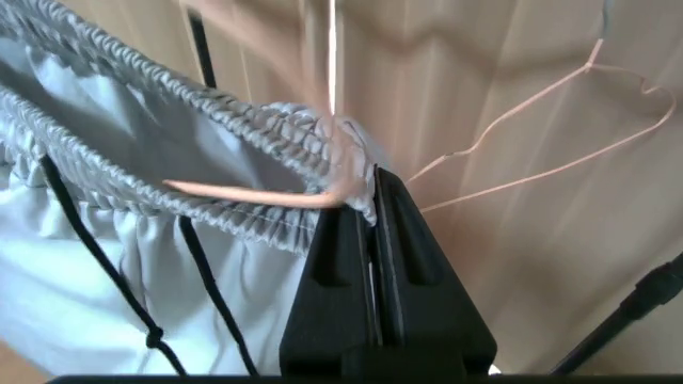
what is distance of the spot at <637, 20> to the camera
46.8 cm.
Tell me how far it is between the spot at <517, 335> and the spot at <575, 98>.
77.0 cm.
Is the spot at <560, 33> nearer to the camera than the spot at <517, 335>, or the other way round?
The spot at <560, 33>.
Estimate the camera's range to the spot at <526, 78>.
56.9 cm.
How far from the camera would you say the spot at <575, 98> is?
56.6 cm.
Tell me the distance from the viewpoint to the spot at <541, 28>.
51.2 cm.
How far away from the viewer does the spot at <518, 61> sit?
55.6 cm.
how far is it the spot at <518, 61> to the spot at <541, 28>
5.7 cm.
